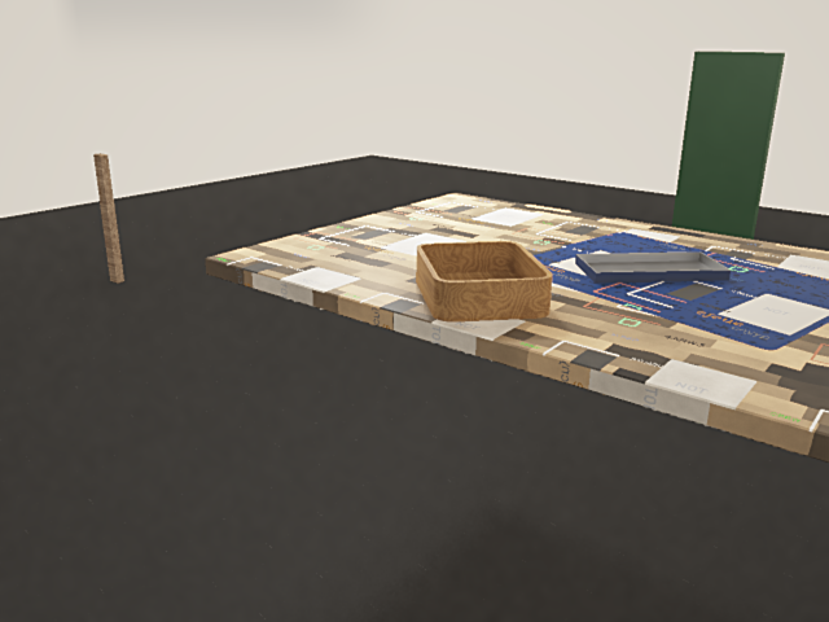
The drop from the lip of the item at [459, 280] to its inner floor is 5cm.
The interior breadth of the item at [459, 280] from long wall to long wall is 15cm.
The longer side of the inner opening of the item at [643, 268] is 21cm.
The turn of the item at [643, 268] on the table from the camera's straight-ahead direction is 84°.
